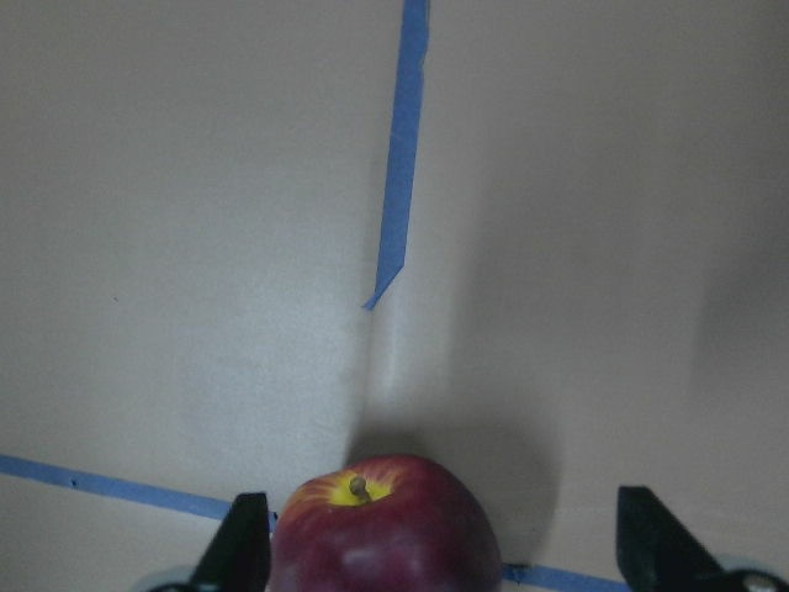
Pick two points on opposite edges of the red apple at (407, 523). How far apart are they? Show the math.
Real span ≈ 7.4 cm
Edge pixels: (277, 523), (488, 523)
Apparent span = 488 - 277 = 211 px
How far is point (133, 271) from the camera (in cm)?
23.5
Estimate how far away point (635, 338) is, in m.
0.202
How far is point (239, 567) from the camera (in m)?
0.120
